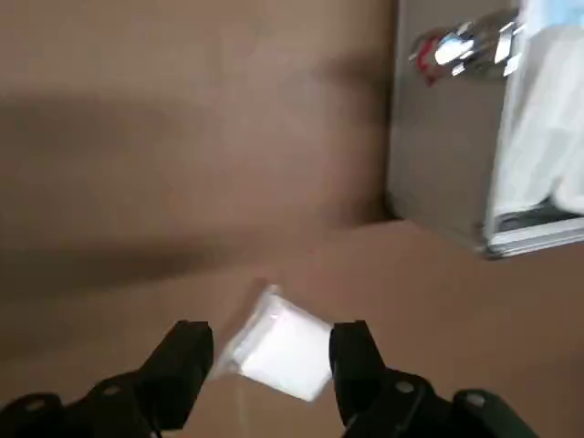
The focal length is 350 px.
Depth comparison between the medical kit at (437, 155) and point (447, 295): which is farther?
Checking the medical kit at (437, 155) against point (447, 295), the farther from the camera turns out to be point (447, 295).

depth of the small white medicine box at (278, 351)
From where the picture was taken, the small white medicine box at (278, 351) is about 30.8 cm away.

Depth reading at point (328, 24)?
From the viewpoint of this photo, point (328, 24) is 26.1 cm away.

Tell me by how much point (88, 376) is farther from the camera than point (423, 46).
Seen from the camera, point (88, 376) lies further off than point (423, 46) by about 6.5 cm.

Determine whether point (210, 268) is positioned farther from the camera than point (68, 139). Reply YES or NO.
YES.

Camera distance of point (186, 260)?
From where the picture was taken, point (186, 260) is about 27.8 cm away.

Any idea how far the medical kit at (437, 155) is from the small white medicine box at (278, 351)?
The small white medicine box at (278, 351) lies at a distance from the medical kit at (437, 155) of about 20.6 cm.

